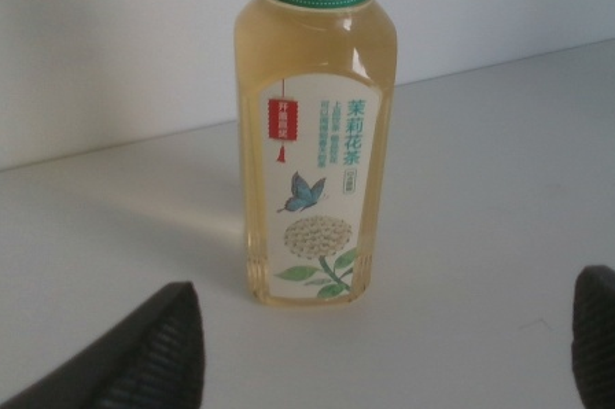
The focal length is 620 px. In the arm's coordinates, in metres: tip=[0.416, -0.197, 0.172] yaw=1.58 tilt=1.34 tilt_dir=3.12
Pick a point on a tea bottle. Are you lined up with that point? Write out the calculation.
Tea bottle: at (316, 150)
Spot straight below the gripper: below the picture
Offset right in the picture ~ -0.019 m
Offset up in the picture ~ 0.109 m
Picture right, in the arm's axes = (cos(yaw), sin(yaw)) = (cos(1.58), sin(1.58)) = (-0.009, 1.000)
Picture up, in the arm's axes = (-sin(yaw), cos(yaw)) = (-1.000, -0.009)
Move = offset right * picture right + offset up * picture up = -0.019 * (-0.009, 1.000) + 0.109 * (-1.000, -0.009) = (-0.109, -0.020) m
New position = tip + move = (0.416, -0.197) + (-0.109, -0.020) = (0.307, -0.217) m
Length of the move = sqrt((-0.109)**2 + (-0.020)**2) = 0.111 m
Lined up (within 0.02 m)? 0.111 >= 0.02, so no
